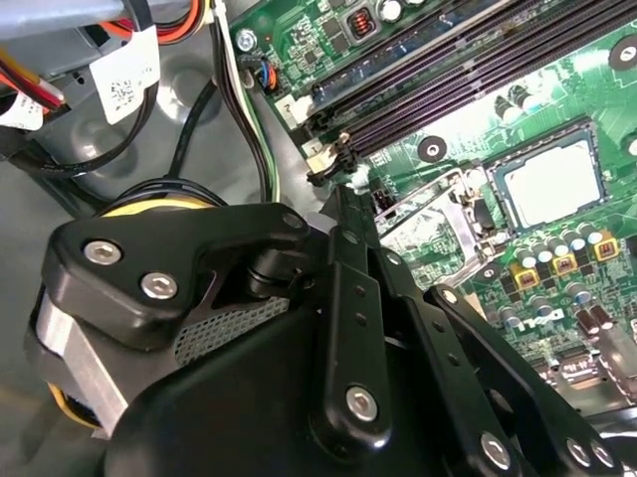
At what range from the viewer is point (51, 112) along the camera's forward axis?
0.121m

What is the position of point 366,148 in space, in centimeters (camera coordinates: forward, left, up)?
(16.3, -2.0, 3.6)

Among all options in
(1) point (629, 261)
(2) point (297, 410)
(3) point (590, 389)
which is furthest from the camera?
(3) point (590, 389)

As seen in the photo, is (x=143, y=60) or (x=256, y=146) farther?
(x=256, y=146)

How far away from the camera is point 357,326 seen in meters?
0.082

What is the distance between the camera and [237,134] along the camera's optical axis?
0.584 ft

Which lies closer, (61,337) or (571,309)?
(61,337)

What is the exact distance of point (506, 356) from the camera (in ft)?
0.331

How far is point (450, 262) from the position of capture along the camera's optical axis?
0.198 meters

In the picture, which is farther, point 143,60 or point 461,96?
point 461,96

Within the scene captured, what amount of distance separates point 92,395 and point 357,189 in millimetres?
133

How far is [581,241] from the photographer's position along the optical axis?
17.9 centimetres

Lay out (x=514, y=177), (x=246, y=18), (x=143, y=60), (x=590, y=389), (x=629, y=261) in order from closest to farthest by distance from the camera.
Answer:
(x=143, y=60), (x=246, y=18), (x=514, y=177), (x=629, y=261), (x=590, y=389)

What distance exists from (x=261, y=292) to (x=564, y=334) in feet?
0.642

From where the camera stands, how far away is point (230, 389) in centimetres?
6.3

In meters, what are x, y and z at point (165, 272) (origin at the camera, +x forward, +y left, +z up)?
(0.075, 0.029, -0.007)

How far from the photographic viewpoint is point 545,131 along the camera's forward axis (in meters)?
0.160

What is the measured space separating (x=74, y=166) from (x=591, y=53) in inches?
7.16

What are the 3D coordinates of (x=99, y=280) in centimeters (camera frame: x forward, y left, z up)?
(6.7, 3.7, -0.8)

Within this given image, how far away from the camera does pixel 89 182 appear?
0.194 m

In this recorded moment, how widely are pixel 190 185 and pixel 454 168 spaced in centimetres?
10.7

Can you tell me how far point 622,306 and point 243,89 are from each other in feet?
0.726

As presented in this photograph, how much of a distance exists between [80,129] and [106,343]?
0.148 m
